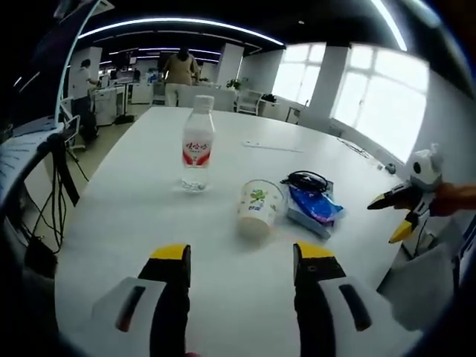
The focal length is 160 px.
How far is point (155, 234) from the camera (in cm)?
19.3
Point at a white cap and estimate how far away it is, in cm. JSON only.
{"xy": [204, 102], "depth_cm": 21.0}
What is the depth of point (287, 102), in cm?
357.0
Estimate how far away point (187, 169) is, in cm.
25.8
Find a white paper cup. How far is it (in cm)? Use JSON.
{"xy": [262, 197], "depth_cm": 23.3}
